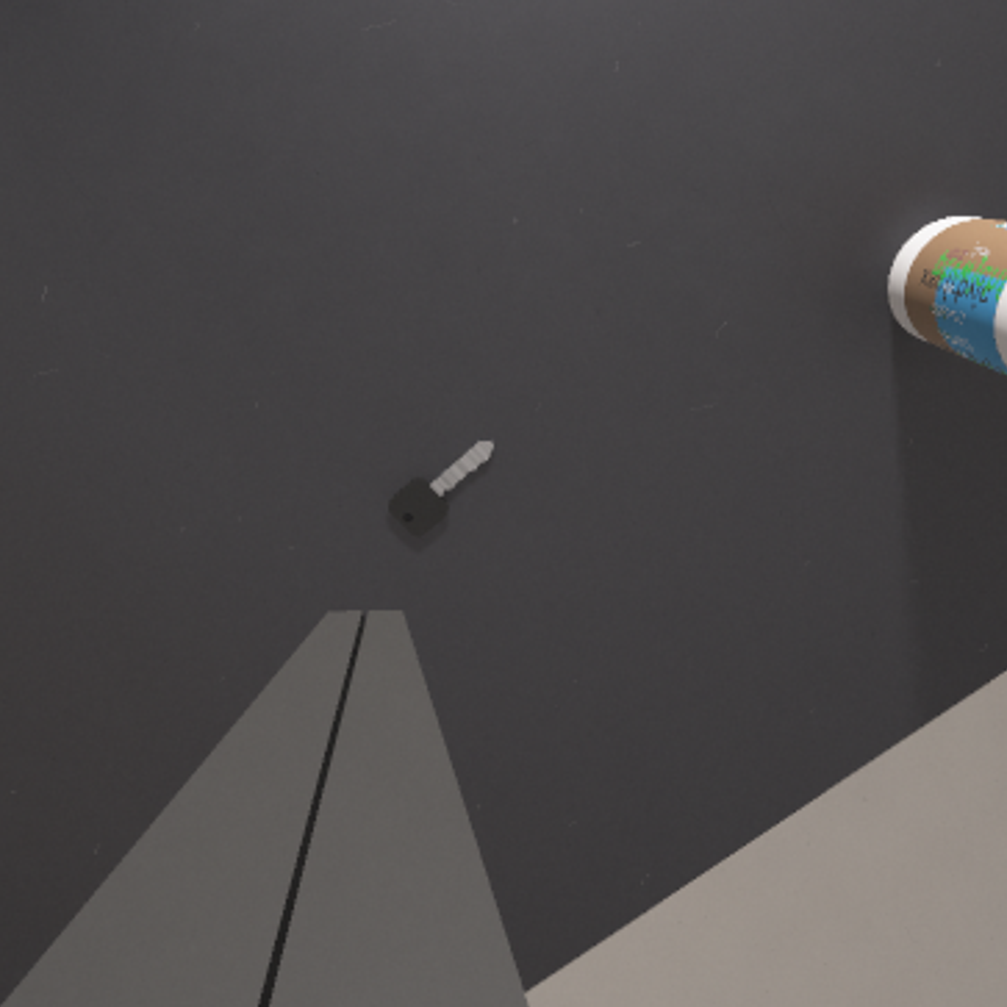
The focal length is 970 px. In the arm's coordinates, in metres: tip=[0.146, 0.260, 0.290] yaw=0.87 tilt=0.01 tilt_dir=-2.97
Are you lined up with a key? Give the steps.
Key: pixel (431, 497)
Going straight down, the gripper lands at: (434, 371)
Error right in the image ≈ -0.003 m
Error up in the image ≈ -0.051 m
Image right, in the arm's axes = (cos(yaw), sin(yaw)) = (cos(0.87), sin(0.87)) = (0.645, 0.764)
Image up, in the arm's axes = (-sin(yaw), cos(yaw)) = (-0.764, 0.645)
Move = error right × image right + error up × image up = -0.003 × (0.645, 0.764) + (-0.051) × (-0.764, 0.645) = (0.037, -0.035) m
Target = tip + move = (0.146, 0.260) + (0.037, -0.035) = (0.183, 0.225) m
Length of the move = √(0.037² + (-0.035)²) = 0.051 m
Lined up (within 0.02 m)? 0.051 ≥ 0.02, so no
